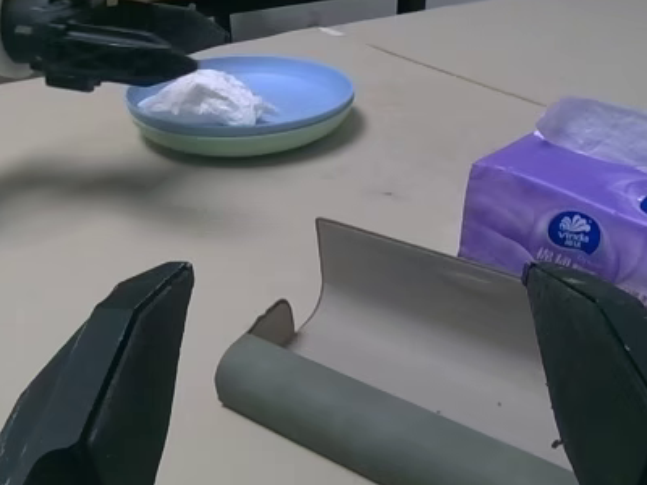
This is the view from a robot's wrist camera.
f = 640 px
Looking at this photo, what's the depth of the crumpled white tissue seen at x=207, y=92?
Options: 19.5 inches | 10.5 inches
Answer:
19.5 inches
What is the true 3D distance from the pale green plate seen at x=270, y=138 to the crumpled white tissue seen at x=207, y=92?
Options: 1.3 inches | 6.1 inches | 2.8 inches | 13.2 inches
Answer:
2.8 inches
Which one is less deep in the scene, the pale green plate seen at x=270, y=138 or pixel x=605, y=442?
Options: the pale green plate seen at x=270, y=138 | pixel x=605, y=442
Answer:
pixel x=605, y=442
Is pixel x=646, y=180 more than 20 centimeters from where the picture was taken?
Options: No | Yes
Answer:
Yes
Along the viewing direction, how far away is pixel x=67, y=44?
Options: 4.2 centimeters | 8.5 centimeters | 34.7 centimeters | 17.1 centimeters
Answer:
34.7 centimeters
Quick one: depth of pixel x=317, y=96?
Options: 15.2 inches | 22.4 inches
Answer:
22.4 inches
